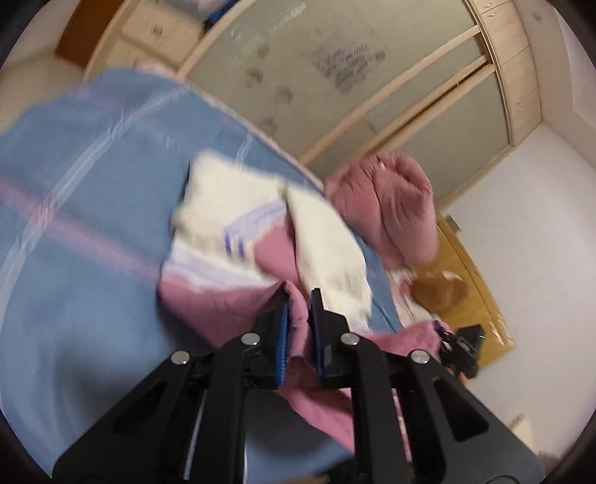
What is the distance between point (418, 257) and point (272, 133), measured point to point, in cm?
101.8
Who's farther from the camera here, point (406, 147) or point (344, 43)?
point (406, 147)
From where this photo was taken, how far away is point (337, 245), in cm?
49.5
